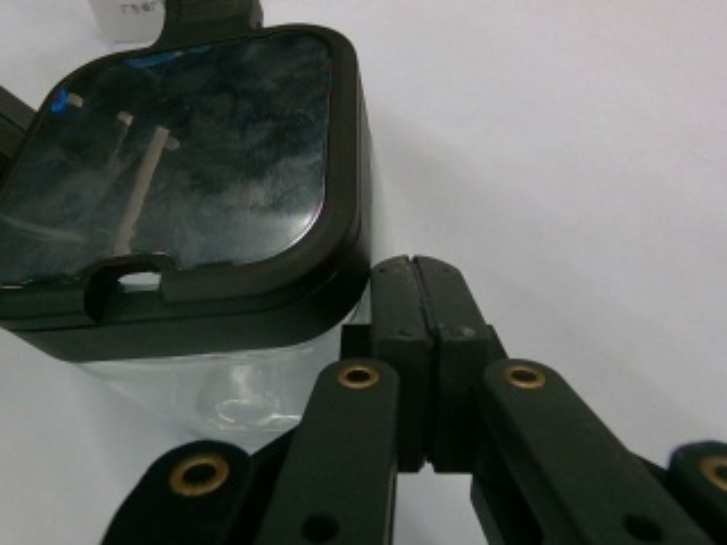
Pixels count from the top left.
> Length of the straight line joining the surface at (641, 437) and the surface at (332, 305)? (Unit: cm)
10.4
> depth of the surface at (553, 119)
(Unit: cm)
20.3
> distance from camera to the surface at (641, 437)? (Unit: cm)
13.1
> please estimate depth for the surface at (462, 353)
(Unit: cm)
7.5
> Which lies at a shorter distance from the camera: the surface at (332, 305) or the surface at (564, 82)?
surface at (332, 305)
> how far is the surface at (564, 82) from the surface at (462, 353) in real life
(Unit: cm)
18.4
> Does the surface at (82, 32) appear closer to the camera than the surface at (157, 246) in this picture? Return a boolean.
false
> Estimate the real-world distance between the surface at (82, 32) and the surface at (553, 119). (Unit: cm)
29.4
